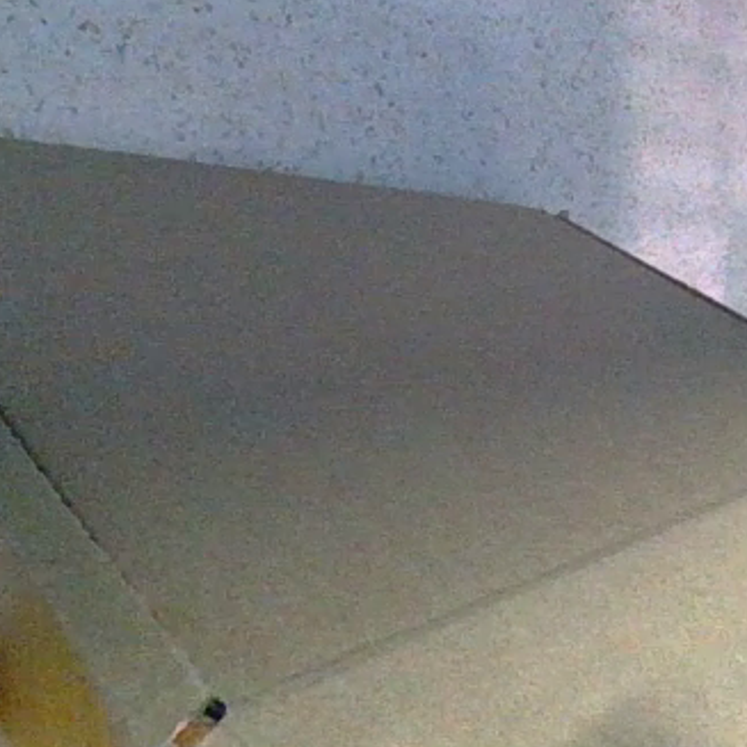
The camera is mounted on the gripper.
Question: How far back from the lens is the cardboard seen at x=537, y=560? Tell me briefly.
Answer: Approximately 12.8 centimetres.

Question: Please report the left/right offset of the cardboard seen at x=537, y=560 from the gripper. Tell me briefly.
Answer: Should be 1.5 centimetres right.

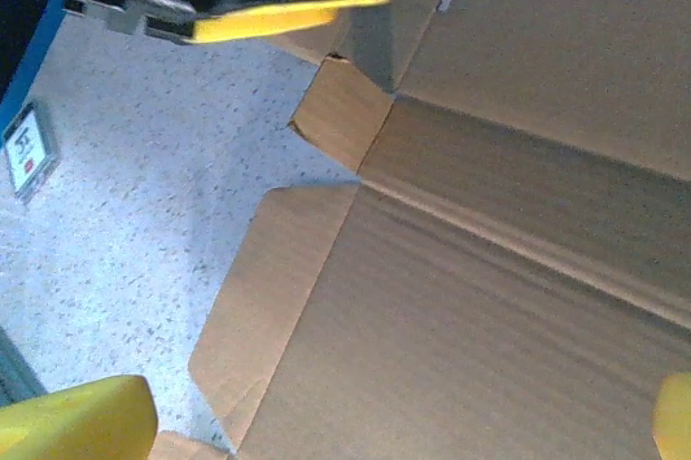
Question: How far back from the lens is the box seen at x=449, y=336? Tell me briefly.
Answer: Approximately 22.5 centimetres.

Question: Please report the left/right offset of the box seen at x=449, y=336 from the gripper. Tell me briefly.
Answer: Should be 2.2 centimetres right.

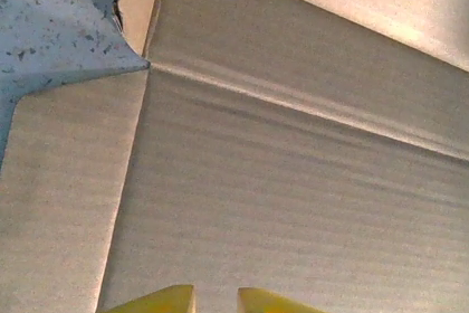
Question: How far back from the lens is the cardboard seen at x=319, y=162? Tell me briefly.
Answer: Approximately 21.9 centimetres.

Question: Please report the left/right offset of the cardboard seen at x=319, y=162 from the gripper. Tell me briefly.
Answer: Should be 5.2 centimetres right.

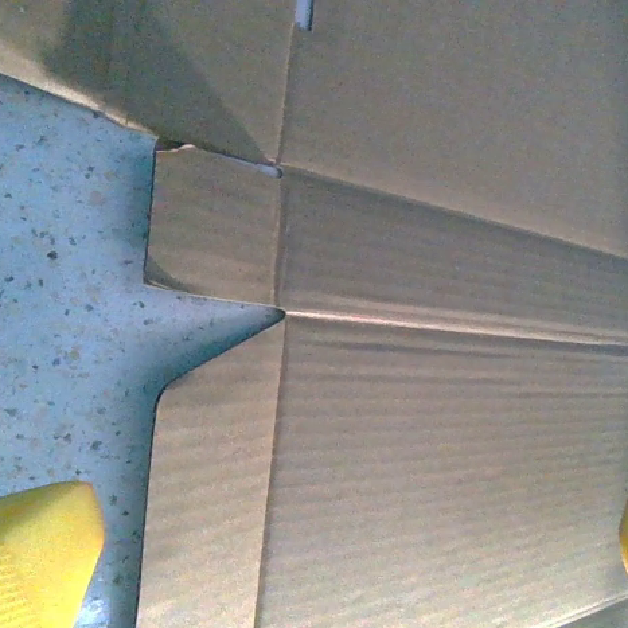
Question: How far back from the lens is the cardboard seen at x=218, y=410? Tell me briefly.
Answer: Approximately 17.5 centimetres.

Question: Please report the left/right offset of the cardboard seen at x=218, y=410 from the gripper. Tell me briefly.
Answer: Should be 4.7 centimetres left.

